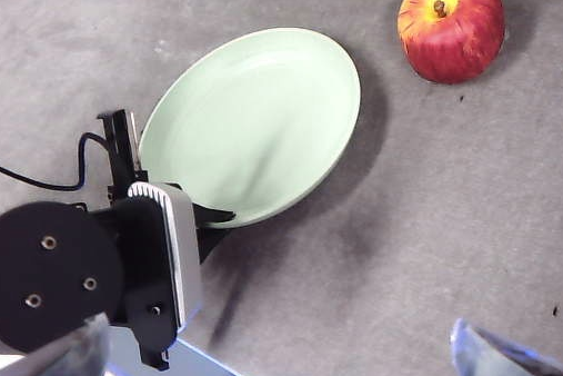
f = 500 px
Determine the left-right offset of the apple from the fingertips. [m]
right 0.108
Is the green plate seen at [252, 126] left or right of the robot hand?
left
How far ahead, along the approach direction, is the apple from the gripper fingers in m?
0.240
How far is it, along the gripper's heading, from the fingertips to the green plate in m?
0.338
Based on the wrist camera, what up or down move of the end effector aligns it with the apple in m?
up 0.086
